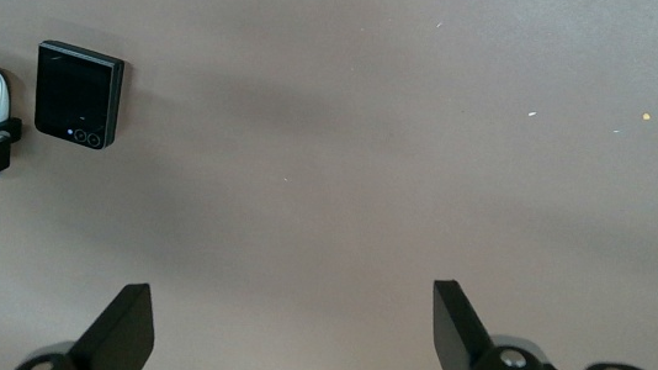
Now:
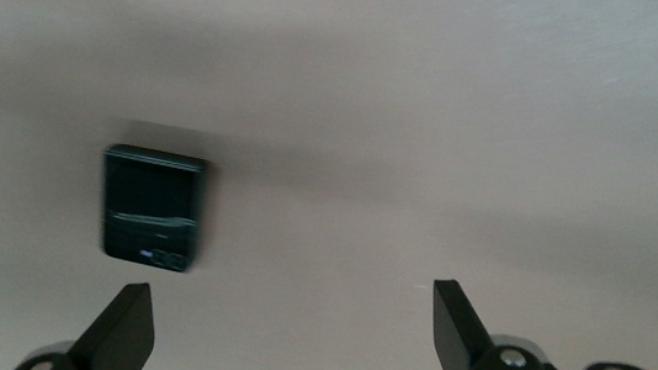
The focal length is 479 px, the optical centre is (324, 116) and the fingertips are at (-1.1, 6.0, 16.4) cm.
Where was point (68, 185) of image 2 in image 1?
[10, 70]
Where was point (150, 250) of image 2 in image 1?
[74, 130]
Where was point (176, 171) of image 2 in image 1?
[97, 65]
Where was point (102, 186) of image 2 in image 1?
[36, 72]
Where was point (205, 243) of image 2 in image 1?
[118, 127]
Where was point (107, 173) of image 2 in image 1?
[40, 62]
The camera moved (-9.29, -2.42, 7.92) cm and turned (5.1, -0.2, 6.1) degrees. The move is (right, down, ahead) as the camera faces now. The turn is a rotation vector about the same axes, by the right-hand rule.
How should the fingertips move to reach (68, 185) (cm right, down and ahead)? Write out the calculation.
Match in image 1: (10, 70)
Lens distortion: small
Without the rotation = (10, 70) rotated by (-5.1, 0.2, -6.1) degrees = (12, 146)
Disparity in x = 12 - 68 = -56 px
Pixels from centre = 12 - 324 = -312 px
Depth = (focal length · move right - pixels from centre · move ahead) / disparity = (479 · (-9.29) - (-312) · 7.92) / (-56) = (-4449.91 - (-2471.04)) / (-56) = -1978.87 / (-56) = 35.3 cm
Right of the camera ≈ -19.0 cm
Down from the camera ≈ 5.1 cm
From the fingertips = (right, down, depth) - fingertips = (-19.0, 5.1, 35.3) - (-1.1, 6.0, 16.4) = (-17.9, -0.9, 18.9) cm
Between the fingers? no
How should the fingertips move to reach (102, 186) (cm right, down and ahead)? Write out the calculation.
Match in image 1: (36, 72)
Lens distortion: small
Without the rotation = (36, 72) rotated by (-5.1, 0.2, -6.1) degrees = (38, 145)
Disparity in x = 38 - 102 = -64 px
Pixels from centre = 38 - 324 = -286 px
Depth = (focal length · move right - pixels from centre · move ahead) / disparity = (479 · (-9.29) - (-286) · 7.92) / (-64) = (-4449.91 - (-2265.12)) / (-64) = -2184.79 / (-64) = 34.1 cm
Right of the camera = (x - centre x) · depth / focal length = (102 - 324) · 34.1 / 479 = -15.8 cm
Down from the camera = (y - centre y) · depth / focal length = (186 - 116) · 34.1 / 479 = 5.0 cm
From the fingertips = (right, down, depth) - fingertips = (-15.8, 5.0, 34.1) - (-1.1, 6.0, 16.4) = (-14.7, -1.0, 17.7) cm
Between the fingers? no
